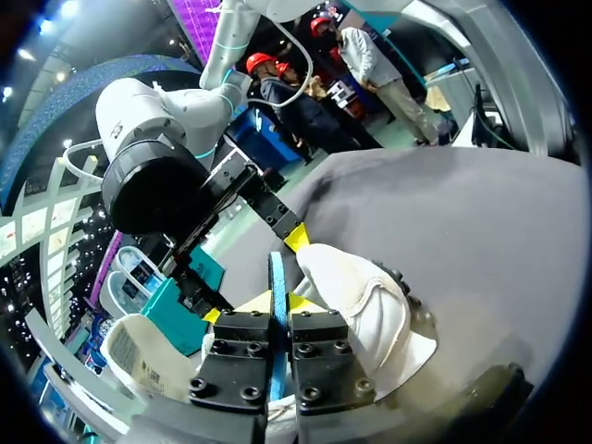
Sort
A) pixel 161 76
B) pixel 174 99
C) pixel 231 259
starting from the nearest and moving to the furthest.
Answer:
pixel 174 99 < pixel 231 259 < pixel 161 76

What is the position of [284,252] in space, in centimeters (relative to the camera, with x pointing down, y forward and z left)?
(6.8, 43.3, 1.1)

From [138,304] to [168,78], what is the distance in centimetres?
599.5

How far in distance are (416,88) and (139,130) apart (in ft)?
15.251

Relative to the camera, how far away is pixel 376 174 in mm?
379

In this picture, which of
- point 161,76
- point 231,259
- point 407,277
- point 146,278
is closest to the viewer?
point 407,277

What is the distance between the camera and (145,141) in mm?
97

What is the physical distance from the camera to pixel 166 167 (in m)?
0.103

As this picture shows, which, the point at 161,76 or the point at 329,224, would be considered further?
the point at 161,76

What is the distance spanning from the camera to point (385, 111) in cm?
378.3

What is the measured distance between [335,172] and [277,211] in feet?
1.620

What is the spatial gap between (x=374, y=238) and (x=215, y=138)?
300 mm

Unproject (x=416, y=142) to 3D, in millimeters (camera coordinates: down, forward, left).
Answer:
(-913, 1794, -1480)

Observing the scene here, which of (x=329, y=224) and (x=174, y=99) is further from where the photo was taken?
(x=329, y=224)

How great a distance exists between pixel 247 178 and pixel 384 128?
3852 mm

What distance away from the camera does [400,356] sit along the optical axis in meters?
0.088

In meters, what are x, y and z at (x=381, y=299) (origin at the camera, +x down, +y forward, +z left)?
(0.040, 0.088, -0.048)

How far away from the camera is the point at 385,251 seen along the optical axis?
0.708 ft

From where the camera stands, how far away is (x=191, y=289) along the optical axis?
156 millimetres

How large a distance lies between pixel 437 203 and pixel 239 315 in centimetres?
24.8

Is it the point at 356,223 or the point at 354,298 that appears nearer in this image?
the point at 354,298

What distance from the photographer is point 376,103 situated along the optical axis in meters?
3.824

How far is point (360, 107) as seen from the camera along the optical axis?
4.130m
